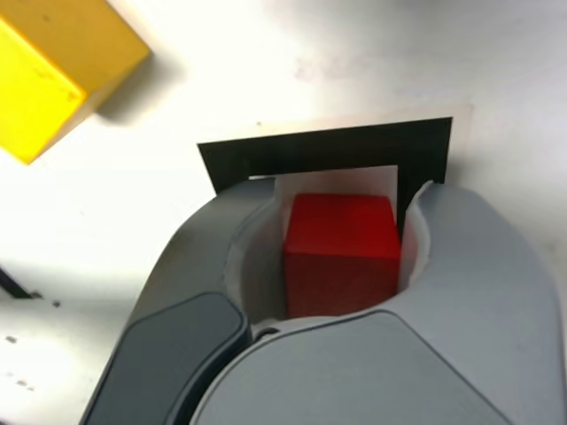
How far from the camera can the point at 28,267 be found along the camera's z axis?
222 millimetres

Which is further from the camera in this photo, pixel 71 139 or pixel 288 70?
pixel 71 139

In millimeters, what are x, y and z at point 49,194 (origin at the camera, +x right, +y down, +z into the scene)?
(-118, -10, 174)

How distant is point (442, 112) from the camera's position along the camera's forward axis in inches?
4.69

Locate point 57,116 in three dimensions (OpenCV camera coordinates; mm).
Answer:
(-61, -26, 93)

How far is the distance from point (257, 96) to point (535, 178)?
0.358 feet

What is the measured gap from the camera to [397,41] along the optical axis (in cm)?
10.6

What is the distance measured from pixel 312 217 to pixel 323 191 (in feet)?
0.060

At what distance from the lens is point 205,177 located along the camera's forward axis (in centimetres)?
15.3

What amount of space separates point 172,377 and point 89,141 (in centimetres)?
12.4

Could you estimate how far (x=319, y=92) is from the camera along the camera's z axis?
4.74 inches

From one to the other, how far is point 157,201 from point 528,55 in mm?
154

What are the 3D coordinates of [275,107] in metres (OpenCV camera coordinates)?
(-0.002, -0.039, 0.126)

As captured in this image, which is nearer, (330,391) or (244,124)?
(330,391)

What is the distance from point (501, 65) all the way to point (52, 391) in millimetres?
496

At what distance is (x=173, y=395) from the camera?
58mm

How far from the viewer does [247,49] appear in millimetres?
114

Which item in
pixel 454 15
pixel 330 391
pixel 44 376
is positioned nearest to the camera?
pixel 330 391

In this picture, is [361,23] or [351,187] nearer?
[361,23]

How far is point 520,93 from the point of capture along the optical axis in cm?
11.1

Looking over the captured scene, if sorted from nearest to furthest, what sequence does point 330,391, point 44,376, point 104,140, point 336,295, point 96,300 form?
point 330,391 → point 336,295 → point 104,140 → point 96,300 → point 44,376

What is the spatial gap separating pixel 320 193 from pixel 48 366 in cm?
34.5

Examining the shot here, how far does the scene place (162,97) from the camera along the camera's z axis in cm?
13.0
